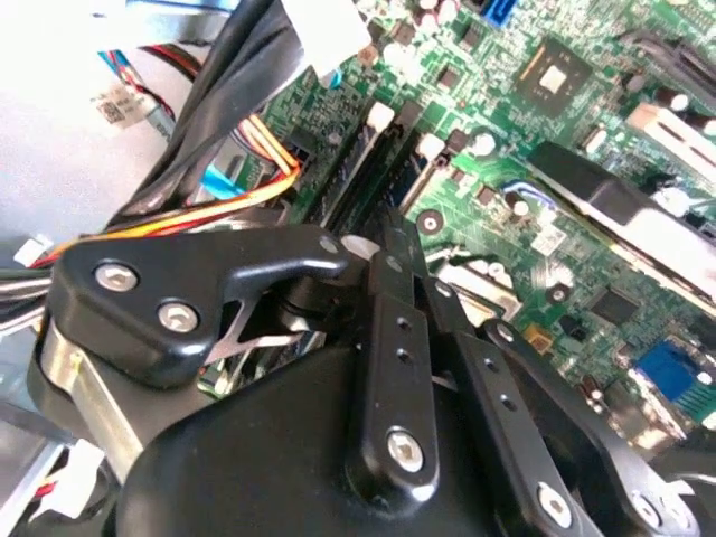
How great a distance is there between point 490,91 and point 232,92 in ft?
0.346

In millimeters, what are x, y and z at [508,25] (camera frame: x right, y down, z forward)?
(54, -85, 156)

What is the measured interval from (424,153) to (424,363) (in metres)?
0.092

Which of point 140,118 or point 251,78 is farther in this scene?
point 140,118

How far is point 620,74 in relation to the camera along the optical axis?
0.164 meters

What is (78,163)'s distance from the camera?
0.193 m

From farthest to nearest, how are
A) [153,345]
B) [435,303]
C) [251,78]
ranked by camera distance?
[435,303], [251,78], [153,345]

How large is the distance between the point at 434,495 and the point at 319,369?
0.029 m

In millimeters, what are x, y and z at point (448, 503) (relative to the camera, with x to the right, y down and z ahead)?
(14, 37, 68)

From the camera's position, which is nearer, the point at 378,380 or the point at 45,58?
the point at 378,380

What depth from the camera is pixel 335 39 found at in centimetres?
9.0

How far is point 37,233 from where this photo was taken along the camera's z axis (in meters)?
0.207

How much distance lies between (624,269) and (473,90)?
0.114m

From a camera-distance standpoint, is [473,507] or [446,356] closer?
[473,507]

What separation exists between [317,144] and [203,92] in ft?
0.226

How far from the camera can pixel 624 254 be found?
121 millimetres

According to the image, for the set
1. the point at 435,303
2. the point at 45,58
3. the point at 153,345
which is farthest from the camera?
the point at 45,58

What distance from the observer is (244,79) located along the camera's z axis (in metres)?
0.100

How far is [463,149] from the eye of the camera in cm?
17.7

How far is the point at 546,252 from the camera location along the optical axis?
0.660ft

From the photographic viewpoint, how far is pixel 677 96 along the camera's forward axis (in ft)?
0.520

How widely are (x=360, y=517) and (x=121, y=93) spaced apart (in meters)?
0.129

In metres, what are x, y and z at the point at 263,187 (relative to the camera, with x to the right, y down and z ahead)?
(-0.030, -0.025, 0.145)
